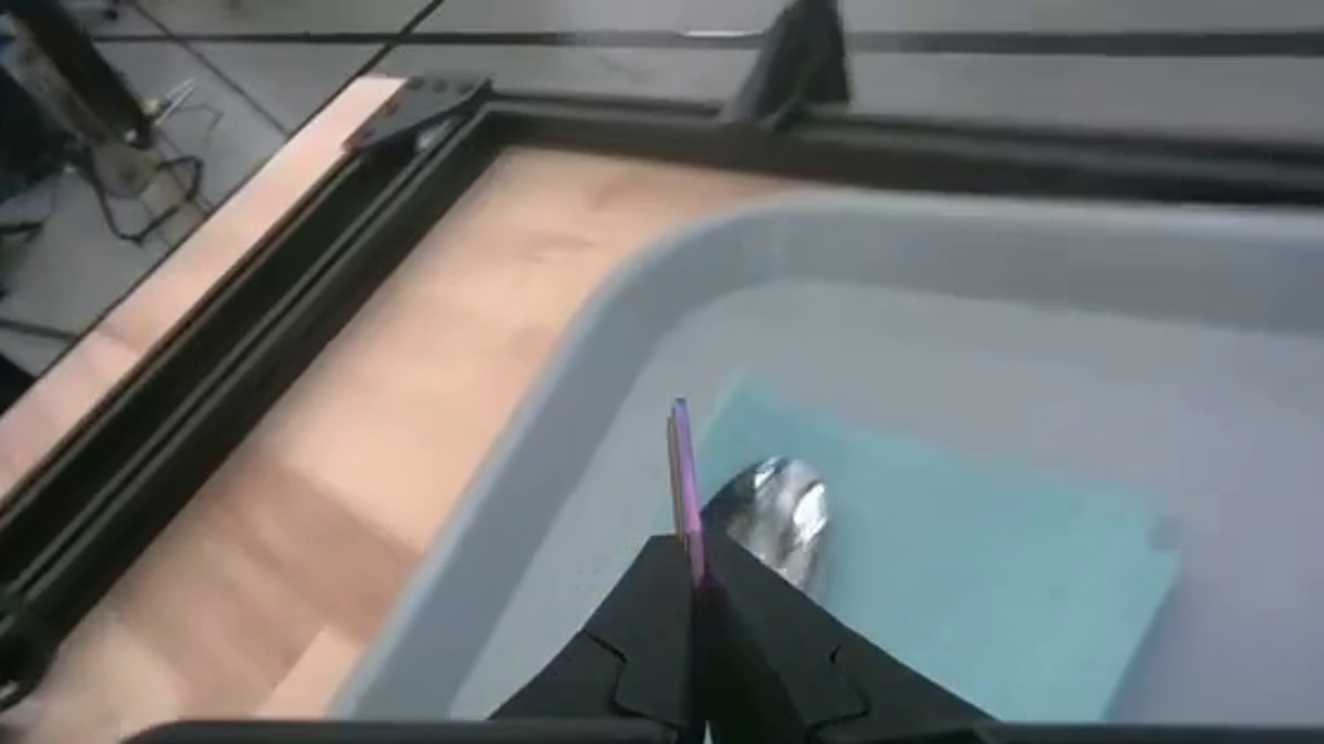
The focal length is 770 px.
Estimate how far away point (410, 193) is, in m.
0.364
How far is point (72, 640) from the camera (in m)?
0.289
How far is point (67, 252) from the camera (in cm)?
251.8
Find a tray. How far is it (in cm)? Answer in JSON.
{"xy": [1121, 344], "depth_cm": 21.1}
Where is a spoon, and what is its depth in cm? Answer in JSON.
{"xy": [768, 508], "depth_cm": 20.2}
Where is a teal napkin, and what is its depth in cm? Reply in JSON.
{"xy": [995, 567], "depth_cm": 18.8}
